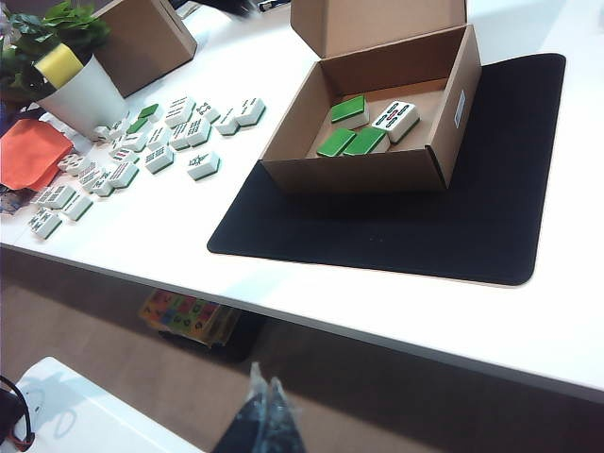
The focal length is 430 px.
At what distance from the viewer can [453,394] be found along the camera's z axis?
1018 millimetres

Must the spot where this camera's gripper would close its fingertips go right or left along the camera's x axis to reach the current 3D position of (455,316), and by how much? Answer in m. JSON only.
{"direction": "right", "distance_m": 0.123}

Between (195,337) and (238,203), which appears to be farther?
(195,337)

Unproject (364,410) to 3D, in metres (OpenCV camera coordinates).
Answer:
(0.145, 0.468, 1.090)

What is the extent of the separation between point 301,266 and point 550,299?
0.223m

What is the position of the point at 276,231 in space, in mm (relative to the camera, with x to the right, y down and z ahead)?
(-35, 7, 488)

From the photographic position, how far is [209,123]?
735 millimetres

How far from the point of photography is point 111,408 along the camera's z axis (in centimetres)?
46.0

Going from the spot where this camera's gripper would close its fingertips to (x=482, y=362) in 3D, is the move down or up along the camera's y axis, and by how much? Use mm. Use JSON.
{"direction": "down", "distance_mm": 60}

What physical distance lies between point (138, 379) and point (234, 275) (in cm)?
123.8

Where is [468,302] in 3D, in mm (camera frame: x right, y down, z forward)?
(125, 60, 333)

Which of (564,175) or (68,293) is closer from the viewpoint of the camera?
(564,175)

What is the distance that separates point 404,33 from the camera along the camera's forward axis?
515 mm

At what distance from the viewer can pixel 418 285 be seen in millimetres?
362

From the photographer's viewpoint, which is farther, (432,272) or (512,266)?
(432,272)

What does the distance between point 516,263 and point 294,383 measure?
1.013 m

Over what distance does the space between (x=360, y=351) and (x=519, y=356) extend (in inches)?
37.04

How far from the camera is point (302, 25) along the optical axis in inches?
21.24

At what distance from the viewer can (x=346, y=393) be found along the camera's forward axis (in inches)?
44.89

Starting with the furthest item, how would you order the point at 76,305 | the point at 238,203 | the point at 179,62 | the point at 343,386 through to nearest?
the point at 76,305, the point at 343,386, the point at 179,62, the point at 238,203

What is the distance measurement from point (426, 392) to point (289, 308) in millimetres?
777

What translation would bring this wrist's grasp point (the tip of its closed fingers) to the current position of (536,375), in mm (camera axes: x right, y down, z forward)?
(159, 61, 187)

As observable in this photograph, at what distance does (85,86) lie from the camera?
888 mm

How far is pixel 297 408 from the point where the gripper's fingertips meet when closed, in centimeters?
117.9

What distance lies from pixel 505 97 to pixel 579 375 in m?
0.293

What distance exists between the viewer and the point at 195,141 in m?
0.718

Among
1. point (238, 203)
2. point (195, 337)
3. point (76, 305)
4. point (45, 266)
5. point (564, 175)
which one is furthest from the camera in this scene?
point (45, 266)
